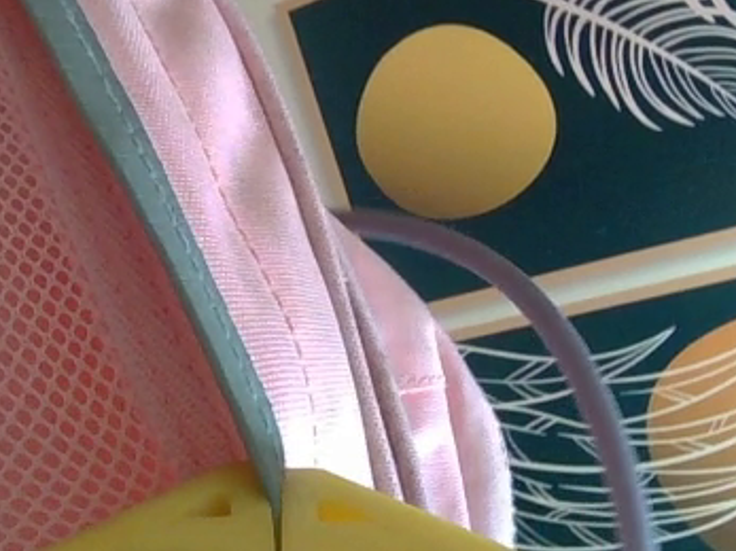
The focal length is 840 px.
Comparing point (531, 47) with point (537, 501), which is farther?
point (537, 501)

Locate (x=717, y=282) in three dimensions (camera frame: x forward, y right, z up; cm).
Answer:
(75.2, 29.3, -0.4)

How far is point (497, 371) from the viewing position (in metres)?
0.818

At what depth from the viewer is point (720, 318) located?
0.757 meters

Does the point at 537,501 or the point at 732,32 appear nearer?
the point at 732,32

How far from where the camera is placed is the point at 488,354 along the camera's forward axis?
0.817 meters

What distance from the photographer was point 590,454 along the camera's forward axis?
0.810 metres

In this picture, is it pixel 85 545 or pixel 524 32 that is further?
pixel 524 32

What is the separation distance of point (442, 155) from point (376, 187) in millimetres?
70

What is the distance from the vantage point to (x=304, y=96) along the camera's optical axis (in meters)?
0.808

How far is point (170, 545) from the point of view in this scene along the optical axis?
73 mm

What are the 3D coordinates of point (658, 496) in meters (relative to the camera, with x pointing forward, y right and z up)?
(0.802, 0.255, -0.195)

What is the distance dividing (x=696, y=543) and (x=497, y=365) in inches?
8.94

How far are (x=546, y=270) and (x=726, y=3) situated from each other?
0.266 meters

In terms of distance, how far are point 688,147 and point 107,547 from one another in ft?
2.413

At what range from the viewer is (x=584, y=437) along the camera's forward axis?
0.809 meters

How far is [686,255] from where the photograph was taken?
753mm
